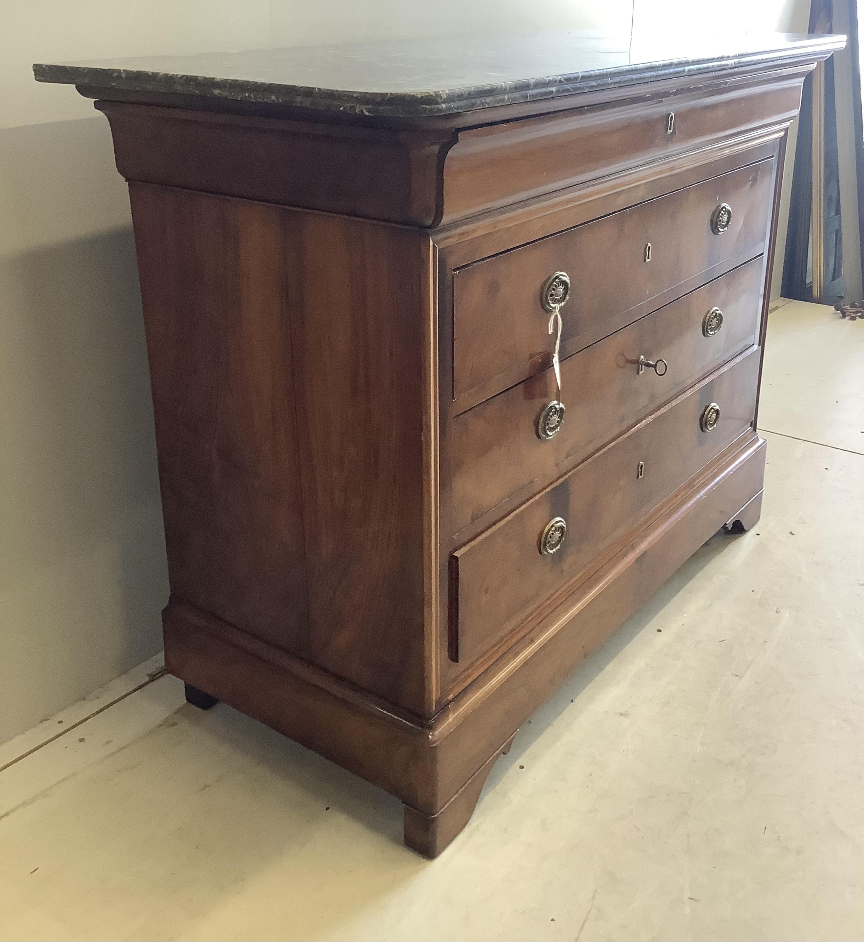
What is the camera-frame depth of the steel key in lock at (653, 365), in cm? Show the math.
Edge pixels: (635, 362), (667, 366)
Physical span parallel to the image plane ≈ 5.2 cm
Span in pixels = √((667 − 635)² + (366 − 362)²) = 32 px
Focal length ≈ 950 px
Distance from the camera = focal length × physical span / span in pixels = 950 × 5.2 / 32 = 154.4 cm
